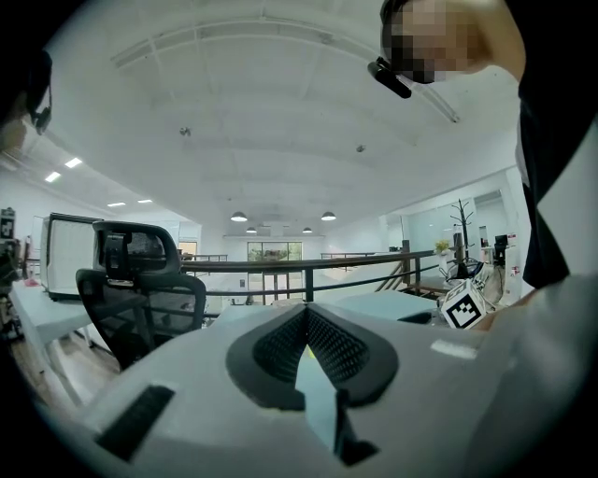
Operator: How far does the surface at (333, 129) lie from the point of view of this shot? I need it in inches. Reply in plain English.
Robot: The surface at (333, 129) is at a depth of 100.9 inches.
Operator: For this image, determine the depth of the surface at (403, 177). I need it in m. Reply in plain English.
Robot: Measured from the camera, the surface at (403, 177) is 3.389 meters away.
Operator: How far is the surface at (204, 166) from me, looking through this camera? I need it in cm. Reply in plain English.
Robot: The estimated depth of the surface at (204, 166) from the camera is 336.3 centimeters.
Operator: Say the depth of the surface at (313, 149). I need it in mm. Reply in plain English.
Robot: In camera coordinates, the surface at (313, 149) has a depth of 3236 millimeters.
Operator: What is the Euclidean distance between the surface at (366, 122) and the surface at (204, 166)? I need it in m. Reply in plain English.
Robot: The direct distance between the surface at (366, 122) and the surface at (204, 166) works out to 4.323 meters.
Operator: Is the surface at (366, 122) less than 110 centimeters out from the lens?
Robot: no
